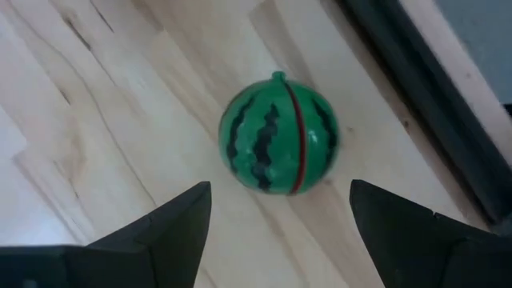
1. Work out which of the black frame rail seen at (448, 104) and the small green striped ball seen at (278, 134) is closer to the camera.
The small green striped ball is in front.
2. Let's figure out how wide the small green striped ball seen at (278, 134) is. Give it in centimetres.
That'd be about 6.3 cm.
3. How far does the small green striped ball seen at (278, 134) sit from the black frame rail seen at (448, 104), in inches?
Close to 4.1 in.
